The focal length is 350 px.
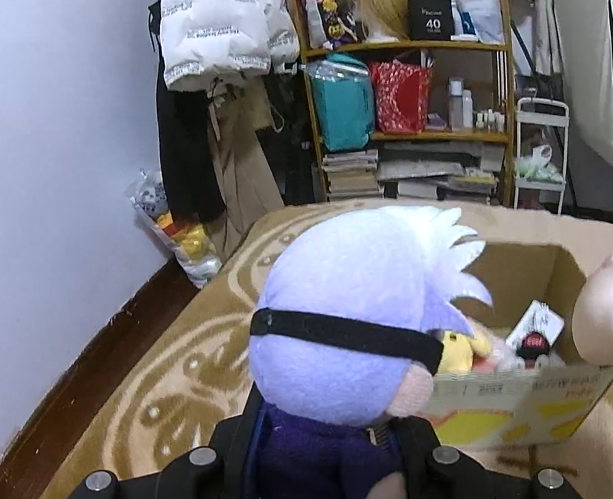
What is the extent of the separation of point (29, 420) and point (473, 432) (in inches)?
44.84

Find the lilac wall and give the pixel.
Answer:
(12,153)

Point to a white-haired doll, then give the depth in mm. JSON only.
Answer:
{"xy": [350, 336], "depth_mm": 74}

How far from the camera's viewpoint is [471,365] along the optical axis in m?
0.265

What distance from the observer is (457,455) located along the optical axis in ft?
0.219

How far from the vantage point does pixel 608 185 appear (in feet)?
3.694

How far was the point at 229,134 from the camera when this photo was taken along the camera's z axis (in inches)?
43.62

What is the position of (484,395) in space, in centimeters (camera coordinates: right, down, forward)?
(11.0, 8.7, 18.6)

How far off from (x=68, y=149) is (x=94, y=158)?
10.8 centimetres

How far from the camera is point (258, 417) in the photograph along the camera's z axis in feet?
0.278

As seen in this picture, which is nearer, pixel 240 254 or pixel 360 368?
pixel 360 368

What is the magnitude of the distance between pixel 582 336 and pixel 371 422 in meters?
0.125

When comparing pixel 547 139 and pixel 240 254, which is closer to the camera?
pixel 240 254

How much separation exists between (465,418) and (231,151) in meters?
1.107

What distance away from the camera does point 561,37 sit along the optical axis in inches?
32.41

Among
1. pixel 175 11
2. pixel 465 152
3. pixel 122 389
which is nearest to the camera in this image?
pixel 122 389

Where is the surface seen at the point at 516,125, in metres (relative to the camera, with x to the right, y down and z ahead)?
(0.674, -0.431, 0.963)

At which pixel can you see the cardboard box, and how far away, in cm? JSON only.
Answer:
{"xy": [523, 410], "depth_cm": 19.1}

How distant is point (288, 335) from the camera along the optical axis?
0.258ft

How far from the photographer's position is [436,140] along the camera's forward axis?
1146 mm
